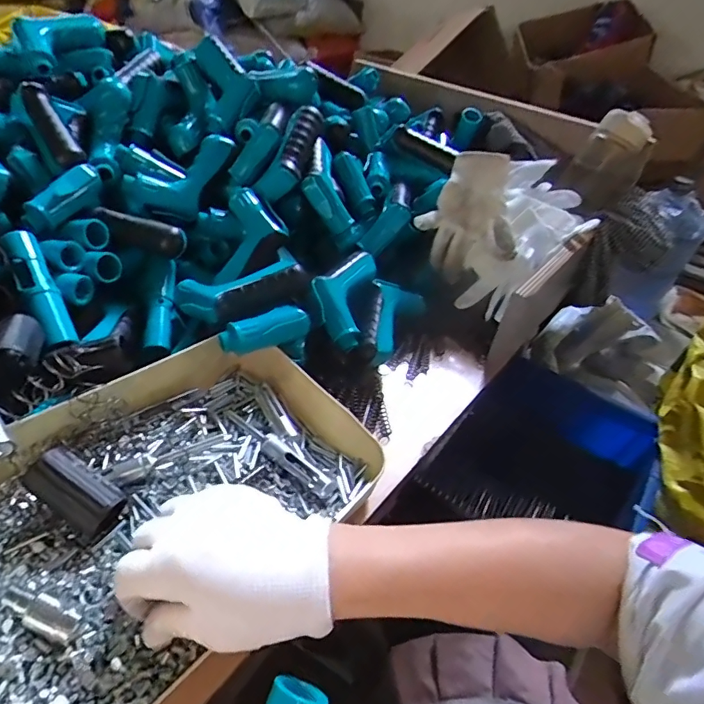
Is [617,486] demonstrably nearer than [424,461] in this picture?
No

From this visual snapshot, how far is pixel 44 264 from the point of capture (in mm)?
434

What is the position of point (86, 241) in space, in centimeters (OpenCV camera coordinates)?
(-26.8, -11.1, 47.4)

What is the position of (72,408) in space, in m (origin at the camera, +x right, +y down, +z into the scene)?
(-0.218, 0.044, 0.367)

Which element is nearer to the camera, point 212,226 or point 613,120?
point 212,226

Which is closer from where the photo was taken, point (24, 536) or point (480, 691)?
point (24, 536)

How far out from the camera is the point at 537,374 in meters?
0.746

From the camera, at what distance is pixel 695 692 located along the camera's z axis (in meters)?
0.235

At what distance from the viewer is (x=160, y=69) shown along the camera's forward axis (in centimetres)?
65.2

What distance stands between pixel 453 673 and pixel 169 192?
590 millimetres

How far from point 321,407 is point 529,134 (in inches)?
22.37

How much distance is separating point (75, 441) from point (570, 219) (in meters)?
0.611

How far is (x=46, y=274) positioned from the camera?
0.433m

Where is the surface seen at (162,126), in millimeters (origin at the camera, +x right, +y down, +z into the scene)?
(-251, -298, 620)

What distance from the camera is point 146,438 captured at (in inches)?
16.32

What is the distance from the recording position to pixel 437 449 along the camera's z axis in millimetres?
486

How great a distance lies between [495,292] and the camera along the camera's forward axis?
58.1cm

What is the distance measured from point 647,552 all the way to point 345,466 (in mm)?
225

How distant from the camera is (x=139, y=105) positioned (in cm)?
59.5

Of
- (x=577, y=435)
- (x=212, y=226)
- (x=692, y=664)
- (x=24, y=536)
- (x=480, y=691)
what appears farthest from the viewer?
(x=577, y=435)

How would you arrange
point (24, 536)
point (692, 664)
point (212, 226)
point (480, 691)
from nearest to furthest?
point (692, 664) → point (24, 536) → point (480, 691) → point (212, 226)

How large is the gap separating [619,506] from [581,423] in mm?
164

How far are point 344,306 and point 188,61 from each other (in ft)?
1.323
